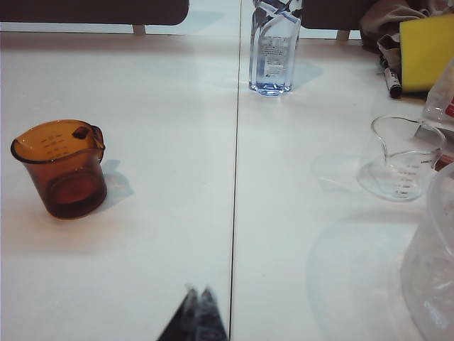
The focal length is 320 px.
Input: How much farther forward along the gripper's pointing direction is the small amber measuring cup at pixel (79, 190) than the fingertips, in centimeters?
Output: 14.3 cm.
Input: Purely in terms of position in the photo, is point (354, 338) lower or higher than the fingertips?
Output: In the photo, point (354, 338) appears lower than the fingertips.
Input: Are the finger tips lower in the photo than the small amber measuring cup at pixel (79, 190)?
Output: Yes.
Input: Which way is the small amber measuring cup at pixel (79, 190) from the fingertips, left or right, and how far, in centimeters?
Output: Best guess: 11.3 cm left.
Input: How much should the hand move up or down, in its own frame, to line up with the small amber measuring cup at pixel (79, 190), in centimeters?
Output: You'd move 6.5 cm down.
